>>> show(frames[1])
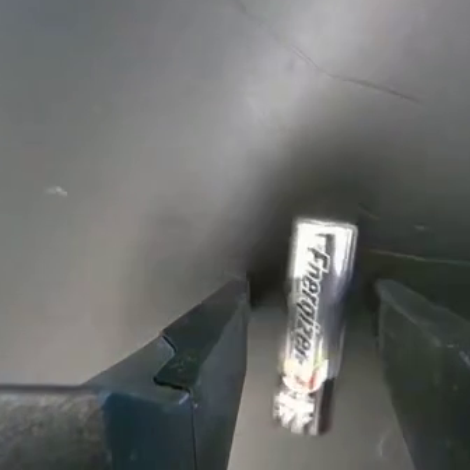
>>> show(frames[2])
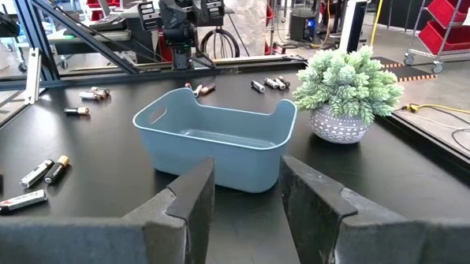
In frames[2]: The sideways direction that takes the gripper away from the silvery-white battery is right.
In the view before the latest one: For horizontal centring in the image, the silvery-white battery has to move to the left.
